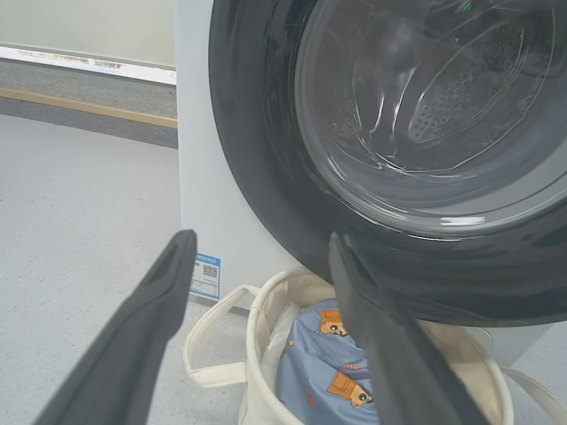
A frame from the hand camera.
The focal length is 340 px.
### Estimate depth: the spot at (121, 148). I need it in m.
Depth: 1.195 meters.

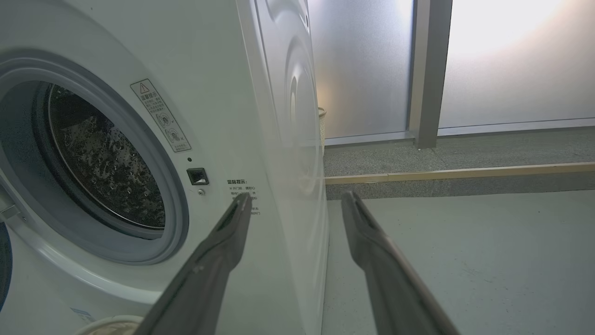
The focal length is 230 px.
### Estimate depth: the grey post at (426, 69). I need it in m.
Depth: 0.940 meters.

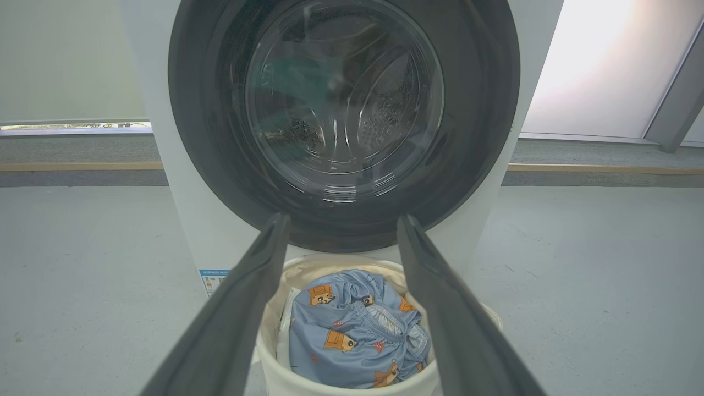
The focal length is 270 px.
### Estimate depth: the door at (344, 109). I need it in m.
Depth: 0.465 meters.

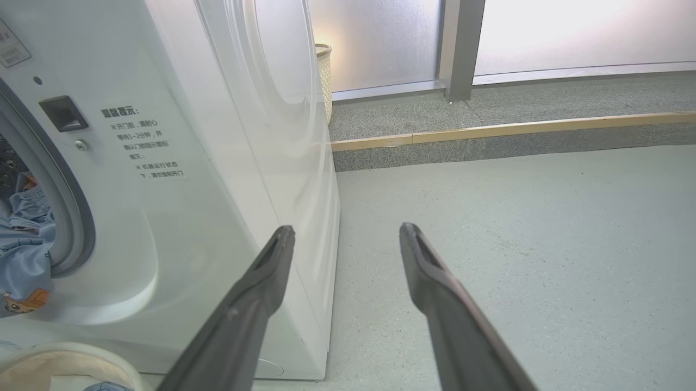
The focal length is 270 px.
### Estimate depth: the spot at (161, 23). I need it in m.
Depth: 0.128 meters.

